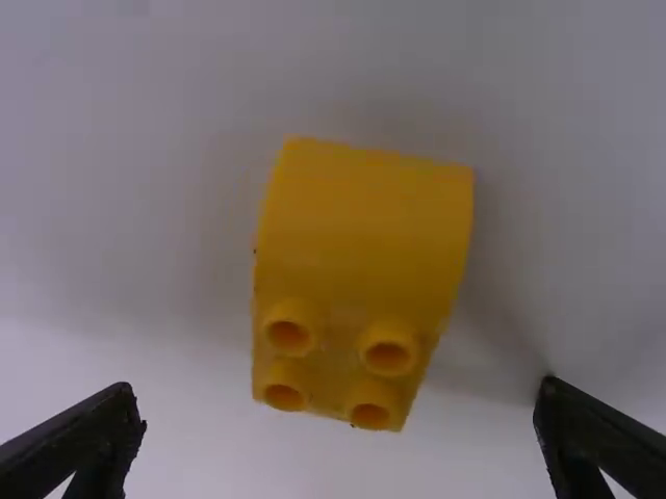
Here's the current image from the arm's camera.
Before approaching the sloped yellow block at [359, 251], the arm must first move 0.1 in to the right and 1.9 in up.
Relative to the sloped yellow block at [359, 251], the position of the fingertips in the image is lower.
